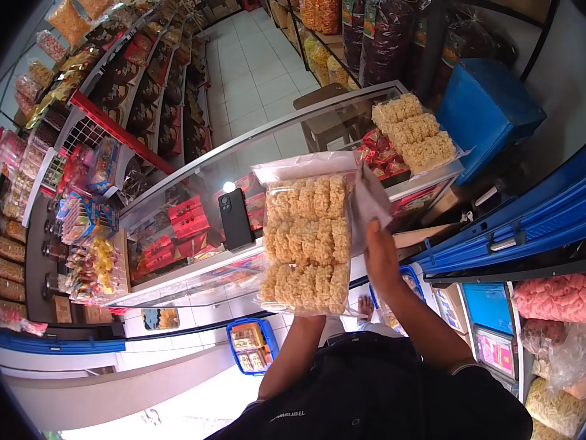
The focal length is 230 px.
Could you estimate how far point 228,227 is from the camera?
58.4 cm

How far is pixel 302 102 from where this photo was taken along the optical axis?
87.9cm

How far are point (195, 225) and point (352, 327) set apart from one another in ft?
4.068

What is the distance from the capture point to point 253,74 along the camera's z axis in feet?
8.264

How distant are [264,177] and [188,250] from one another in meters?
0.398

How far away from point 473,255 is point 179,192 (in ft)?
5.049

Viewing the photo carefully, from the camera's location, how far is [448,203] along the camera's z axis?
674 millimetres

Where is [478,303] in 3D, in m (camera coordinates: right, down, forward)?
(0.802, 0.371, 0.685)

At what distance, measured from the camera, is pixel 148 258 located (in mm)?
677

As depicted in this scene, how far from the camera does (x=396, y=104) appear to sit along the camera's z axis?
47.9cm

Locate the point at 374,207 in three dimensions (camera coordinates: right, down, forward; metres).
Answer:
(0.109, -0.016, 0.290)

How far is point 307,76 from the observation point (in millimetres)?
2228

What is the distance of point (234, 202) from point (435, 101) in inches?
34.04

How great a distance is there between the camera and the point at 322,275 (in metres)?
0.303

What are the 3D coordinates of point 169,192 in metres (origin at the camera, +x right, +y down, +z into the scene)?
(-0.730, -0.159, 1.174)

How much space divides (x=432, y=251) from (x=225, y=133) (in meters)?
2.236

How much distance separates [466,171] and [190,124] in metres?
2.375

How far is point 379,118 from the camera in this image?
505 mm
